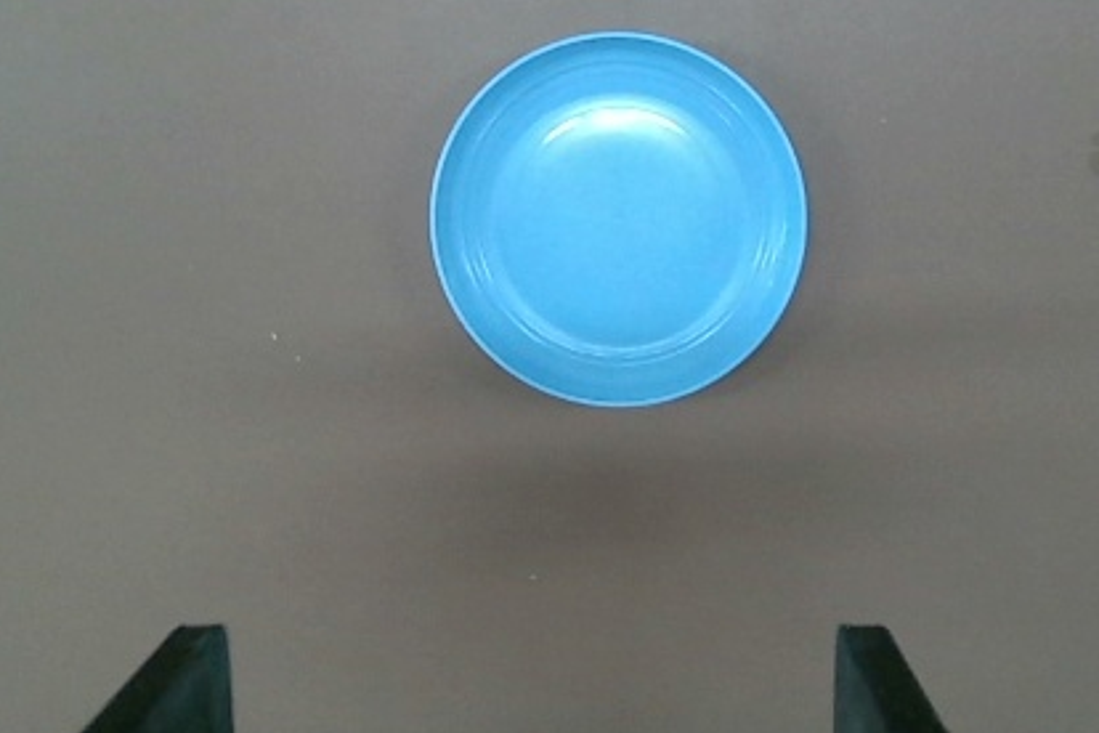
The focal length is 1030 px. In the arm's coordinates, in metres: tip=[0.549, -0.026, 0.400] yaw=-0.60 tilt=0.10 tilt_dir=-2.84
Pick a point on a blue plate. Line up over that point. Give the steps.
Blue plate: at (619, 221)
Where the gripper would land: (626, 252)
Gap right in the picture ≈ -0.003 m
Gap up in the picture ≈ 0.016 m
Picture right, in the arm's axes = (cos(yaw), sin(yaw)) = (cos(-0.60), sin(-0.60)) = (0.825, -0.565)
Picture up, in the arm's axes = (-sin(yaw), cos(yaw)) = (0.565, 0.825)
Move = gap right × picture right + gap up × picture up = -0.003 × (0.825, -0.565) + 0.016 × (0.565, 0.825) = (0.007, 0.015) m
Target = tip + move = (0.549, -0.026) + (0.007, 0.015) = (0.556, -0.011) m
Length of the move = √(0.007² + 0.015²) = 0.017 m
Lined up already (within 0.02 m)? 0.017 < 0.02, so yes
